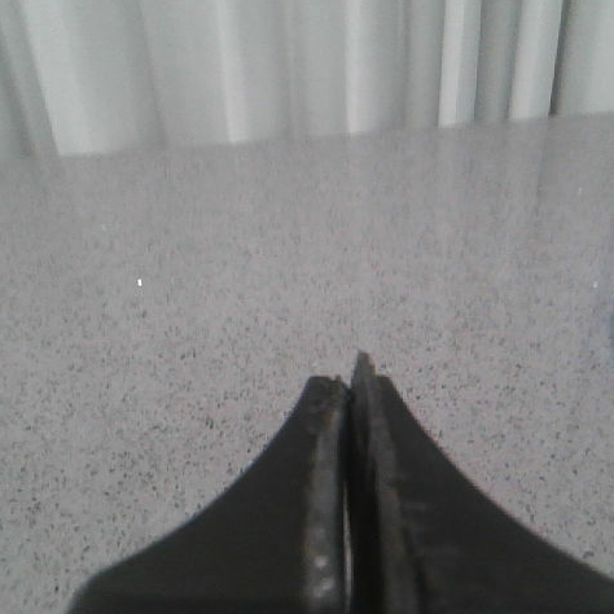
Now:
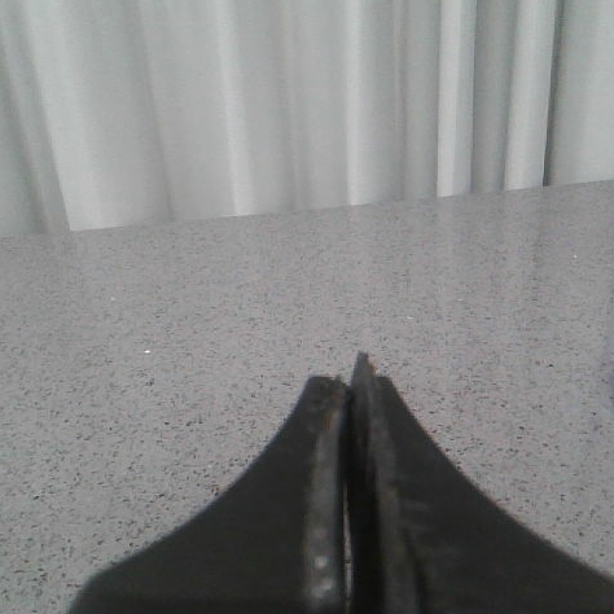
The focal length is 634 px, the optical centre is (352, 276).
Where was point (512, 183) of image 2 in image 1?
[517, 111]
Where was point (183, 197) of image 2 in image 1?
[174, 122]
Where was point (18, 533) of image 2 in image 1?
[11, 462]
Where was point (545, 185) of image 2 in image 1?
[552, 115]
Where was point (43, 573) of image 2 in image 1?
[36, 502]
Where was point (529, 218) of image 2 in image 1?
[533, 150]
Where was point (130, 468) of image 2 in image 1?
[123, 400]
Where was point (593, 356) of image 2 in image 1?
[594, 294]
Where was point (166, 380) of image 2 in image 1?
[159, 312]
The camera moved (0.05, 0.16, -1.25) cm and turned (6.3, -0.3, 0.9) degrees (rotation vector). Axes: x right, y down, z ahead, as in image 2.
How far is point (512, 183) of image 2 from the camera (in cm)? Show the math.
Same point in image 1: (517, 111)
Lens distortion: small
Without the rotation = (517, 111) rotated by (-6.3, 0.3, -0.9) degrees = (515, 181)
Disparity in x = 515 − 512 = 3 px, too small to triangulate
Depth ≈ 78.2 cm
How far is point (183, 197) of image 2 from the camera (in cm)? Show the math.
Same point in image 1: (174, 122)
Lens distortion: small
Without the rotation = (174, 122) rotated by (-6.3, 0.3, -0.9) degrees = (179, 197)
Disparity in x = 179 − 183 = -4 px, too small to triangulate
Depth ≈ 73.6 cm
